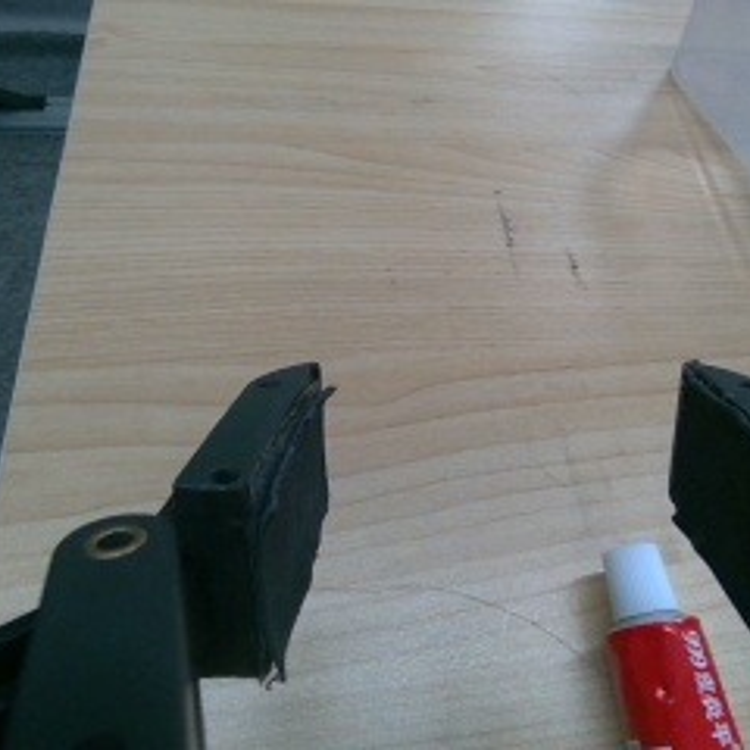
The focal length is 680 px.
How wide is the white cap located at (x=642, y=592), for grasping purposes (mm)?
Something like 14 mm.
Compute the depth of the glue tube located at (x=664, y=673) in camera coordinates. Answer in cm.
14.3 cm from the camera.
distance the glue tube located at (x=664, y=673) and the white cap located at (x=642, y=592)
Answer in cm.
My estimate is 1.8 cm.
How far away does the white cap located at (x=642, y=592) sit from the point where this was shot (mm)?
Close to 155 mm.
